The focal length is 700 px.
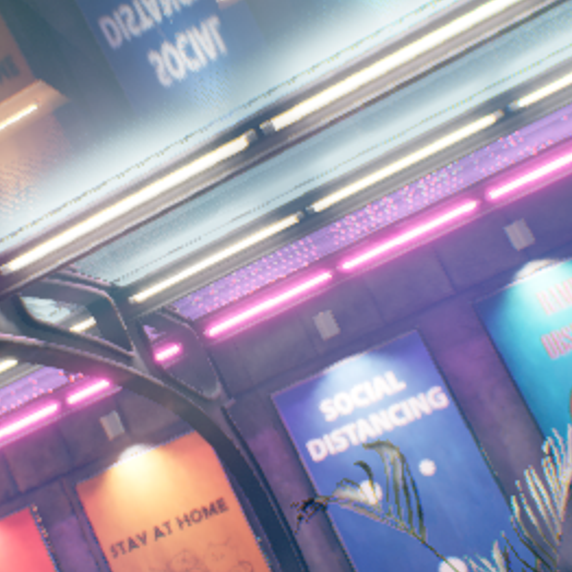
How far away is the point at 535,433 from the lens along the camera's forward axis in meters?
11.7

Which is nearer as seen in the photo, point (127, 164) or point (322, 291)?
point (322, 291)

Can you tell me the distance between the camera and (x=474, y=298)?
1180cm

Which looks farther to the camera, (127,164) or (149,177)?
(127,164)

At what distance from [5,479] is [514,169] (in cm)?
1009

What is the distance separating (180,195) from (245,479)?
6.32 meters

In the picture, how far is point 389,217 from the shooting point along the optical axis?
11.9m

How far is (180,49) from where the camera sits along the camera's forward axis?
58.2 ft

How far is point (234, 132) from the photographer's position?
5182 mm

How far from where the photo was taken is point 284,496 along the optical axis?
12.0 meters

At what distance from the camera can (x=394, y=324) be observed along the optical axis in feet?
39.0

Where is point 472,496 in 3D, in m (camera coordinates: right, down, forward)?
(2.81, 3.29, 11.66)

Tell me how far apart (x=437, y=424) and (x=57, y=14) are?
970cm

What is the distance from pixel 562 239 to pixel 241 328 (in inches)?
203

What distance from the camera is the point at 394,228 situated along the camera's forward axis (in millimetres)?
10811

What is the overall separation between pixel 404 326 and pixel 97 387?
16.8 feet

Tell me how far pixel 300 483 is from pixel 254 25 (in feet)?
85.8

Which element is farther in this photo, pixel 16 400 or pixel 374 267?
pixel 16 400

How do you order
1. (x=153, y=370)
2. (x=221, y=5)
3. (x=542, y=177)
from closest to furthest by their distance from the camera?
(x=153, y=370)
(x=542, y=177)
(x=221, y=5)

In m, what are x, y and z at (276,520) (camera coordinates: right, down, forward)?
(-0.22, 3.48, 10.61)

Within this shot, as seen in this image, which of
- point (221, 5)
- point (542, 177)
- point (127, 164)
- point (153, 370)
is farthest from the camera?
point (127, 164)

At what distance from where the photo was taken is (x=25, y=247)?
5323 millimetres

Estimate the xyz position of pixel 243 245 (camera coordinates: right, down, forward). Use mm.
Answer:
(-529, -467, 7965)
